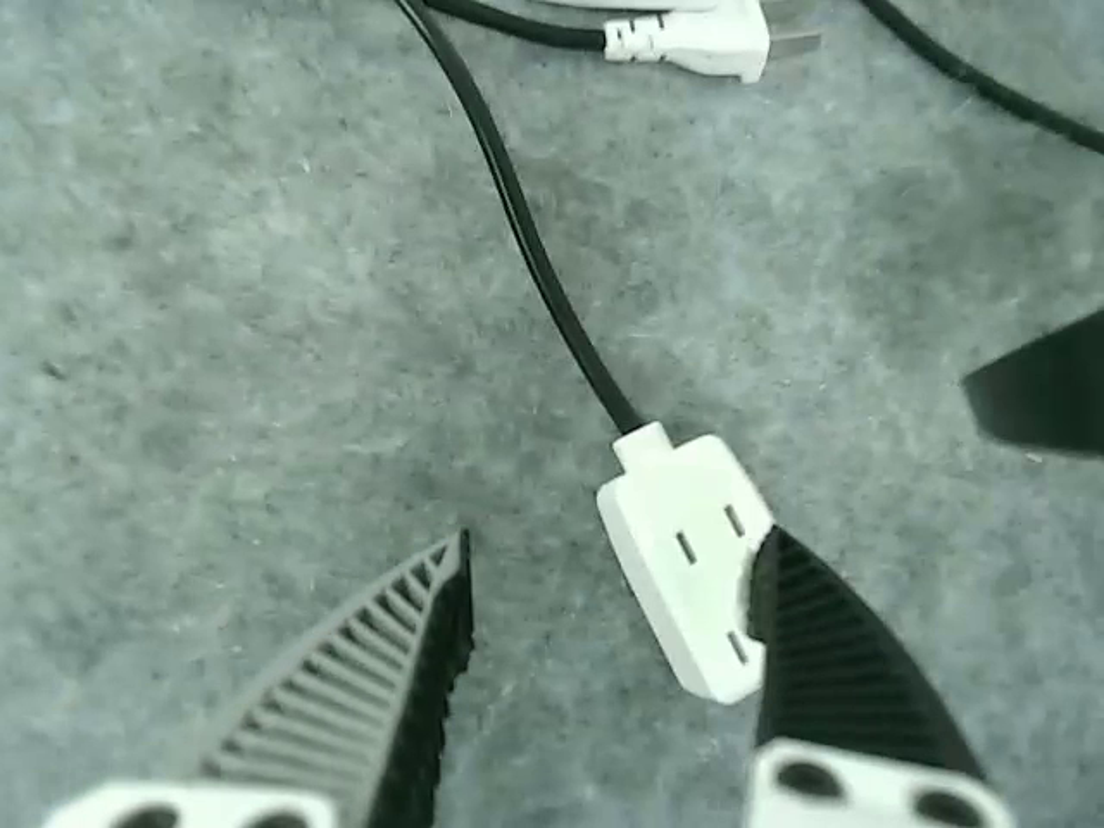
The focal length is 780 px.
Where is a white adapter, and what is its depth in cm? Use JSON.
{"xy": [687, 521], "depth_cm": 15.9}
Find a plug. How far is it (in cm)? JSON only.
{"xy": [727, 38], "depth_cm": 19.0}
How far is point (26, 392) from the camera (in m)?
0.151
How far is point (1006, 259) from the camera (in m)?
0.216
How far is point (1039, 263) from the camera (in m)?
0.219
